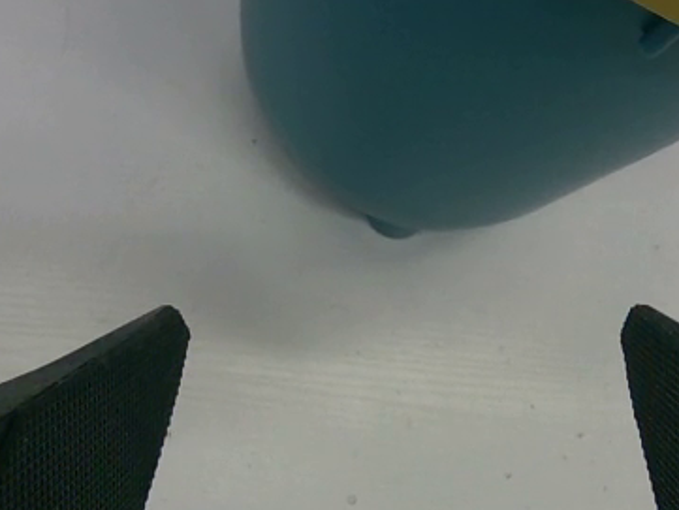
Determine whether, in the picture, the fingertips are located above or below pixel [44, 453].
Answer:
The fingertips appear above pixel [44, 453] in the picture.
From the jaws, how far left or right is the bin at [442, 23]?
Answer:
Lining my fingers up with the bin at [442, 23] takes a sideways move of 1.1cm right.
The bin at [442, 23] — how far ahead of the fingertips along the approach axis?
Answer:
Along the tool axis, the bin at [442, 23] sits beyond the tool tip by 10.2cm.
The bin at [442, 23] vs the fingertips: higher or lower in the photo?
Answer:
The bin at [442, 23] is higher in the photo.
